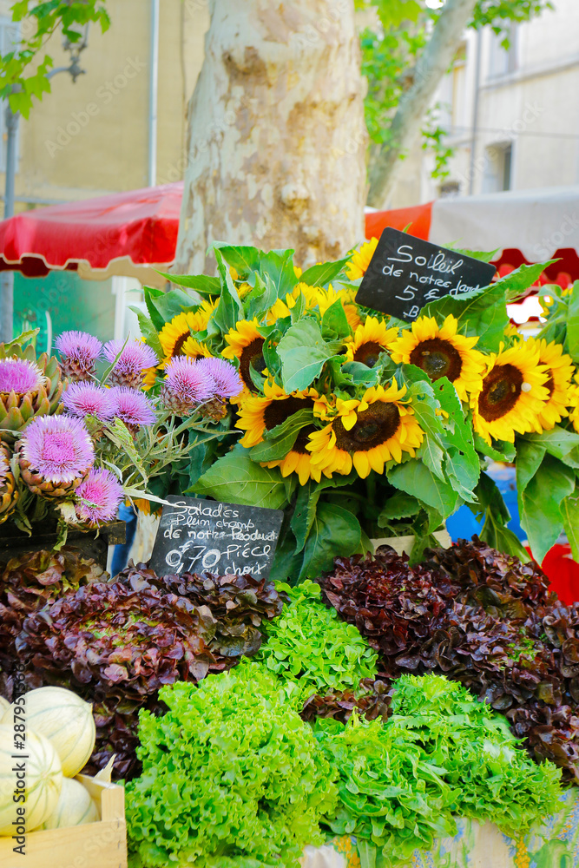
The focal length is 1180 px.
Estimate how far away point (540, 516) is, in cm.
237.0
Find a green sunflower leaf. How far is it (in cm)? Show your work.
Pixel: (457, 442)
Endpoints: (444, 377), (470, 501)
Size in pixels = √((470 - 444)² + (501 - 377)²) = 127 px
Real size ≈ 22.9 cm
Distance = focal length · real size / size in pixels = 1180 · 22.9 / 127 = 212.8 cm
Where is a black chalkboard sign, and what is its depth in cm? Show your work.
Pixel: (417, 275)
Endpoints: (361, 282), (493, 268)
Size in pixels = √((493 - 361)² + (282 - 268)²) = 133 px
Real size ≈ 25.9 cm
Distance = focal length · real size / size in pixels = 1180 · 25.9 / 133 = 229.8 cm
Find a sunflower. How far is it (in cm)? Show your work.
Pixel: (366, 433)
Endpoints: (312, 461), (412, 410)
Size in pixels = √((412 - 312)² + (461 - 410)²) = 112 px
Real size ≈ 20.4 cm
Distance = focal length · real size / size in pixels = 1180 · 20.4 / 112 = 214.9 cm
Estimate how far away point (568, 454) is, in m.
2.332
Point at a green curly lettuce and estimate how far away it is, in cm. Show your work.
Pixel: (315, 645)
Endpoints: (276, 587), (358, 683)
Size in pixels = √((358 - 276)² + (683 - 587)²) = 126 px
Real size ≈ 20.7 cm
Distance = focal length · real size / size in pixels = 1180 · 20.7 / 126 = 193.9 cm
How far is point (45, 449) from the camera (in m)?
1.731
